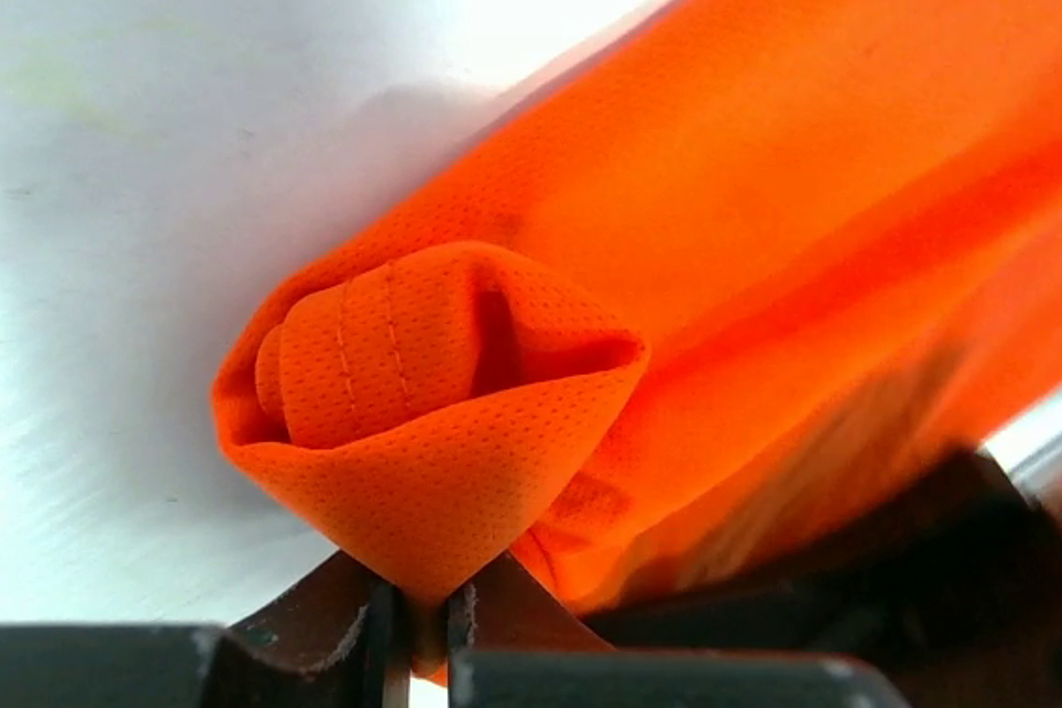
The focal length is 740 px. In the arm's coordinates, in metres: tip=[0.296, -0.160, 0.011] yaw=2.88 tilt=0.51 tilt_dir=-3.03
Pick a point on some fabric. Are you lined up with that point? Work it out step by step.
Fabric: pixel (753, 270)
Going straight down, the gripper lands at: (438, 500)
Gap right in the picture ~ 0.068 m
Gap up in the picture ~ 0.039 m
Picture right, in the arm's axes = (cos(yaw), sin(yaw)) = (cos(2.88), sin(2.88)) = (-0.966, 0.259)
Picture up, in the arm's axes = (-sin(yaw), cos(yaw)) = (-0.259, -0.966)
Move = gap right * picture right + gap up * picture up = 0.068 * (-0.966, 0.259) + 0.039 * (-0.259, -0.966) = (-0.076, -0.020) m
Target = tip + move = (0.296, -0.160) + (-0.076, -0.020) = (0.220, -0.180) m
Length of the move = sqrt((-0.076)**2 + (-0.020)**2) = 0.079 m
Lined up (within 0.02 m)? 0.079 >= 0.02, so no
